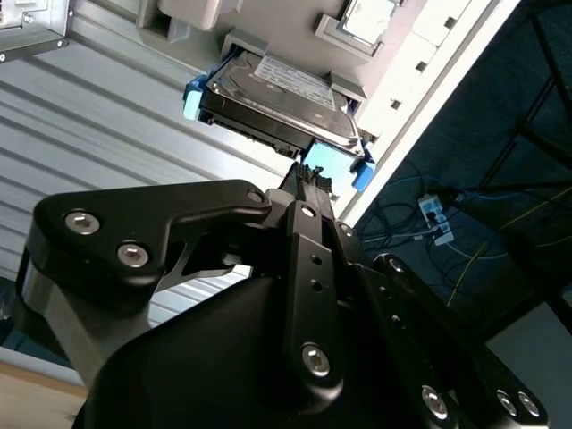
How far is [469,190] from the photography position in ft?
3.972

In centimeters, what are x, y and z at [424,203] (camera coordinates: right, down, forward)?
(51.8, -3.5, 130.9)

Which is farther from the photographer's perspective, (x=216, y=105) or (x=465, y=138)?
(x=465, y=138)

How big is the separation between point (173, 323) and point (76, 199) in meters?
0.035

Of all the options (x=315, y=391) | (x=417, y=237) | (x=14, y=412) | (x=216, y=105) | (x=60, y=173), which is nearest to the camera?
(x=315, y=391)

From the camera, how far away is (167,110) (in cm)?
35.8

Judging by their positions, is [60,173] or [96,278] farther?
[60,173]

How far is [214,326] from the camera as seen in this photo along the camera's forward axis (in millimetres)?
70

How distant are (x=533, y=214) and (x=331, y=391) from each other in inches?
61.65

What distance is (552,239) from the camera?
137.7 cm

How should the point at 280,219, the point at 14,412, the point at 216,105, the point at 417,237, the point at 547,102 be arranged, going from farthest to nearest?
the point at 417,237 > the point at 547,102 > the point at 14,412 > the point at 216,105 > the point at 280,219

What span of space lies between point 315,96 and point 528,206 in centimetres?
137.4

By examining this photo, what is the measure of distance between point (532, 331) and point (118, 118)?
179.5cm

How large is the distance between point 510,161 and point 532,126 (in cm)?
12.6

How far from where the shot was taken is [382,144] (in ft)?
1.201

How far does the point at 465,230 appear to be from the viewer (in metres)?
1.365

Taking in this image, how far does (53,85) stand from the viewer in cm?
35.0

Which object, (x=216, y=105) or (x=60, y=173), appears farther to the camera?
(x=60, y=173)

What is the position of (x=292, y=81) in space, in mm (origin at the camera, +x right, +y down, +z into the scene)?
(6, -96, 258)

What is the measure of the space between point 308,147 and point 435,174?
118.4cm

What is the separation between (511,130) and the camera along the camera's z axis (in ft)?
3.772

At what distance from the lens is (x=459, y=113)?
113.8cm

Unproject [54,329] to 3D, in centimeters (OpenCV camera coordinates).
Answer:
(-4.9, 2.5, 7.5)
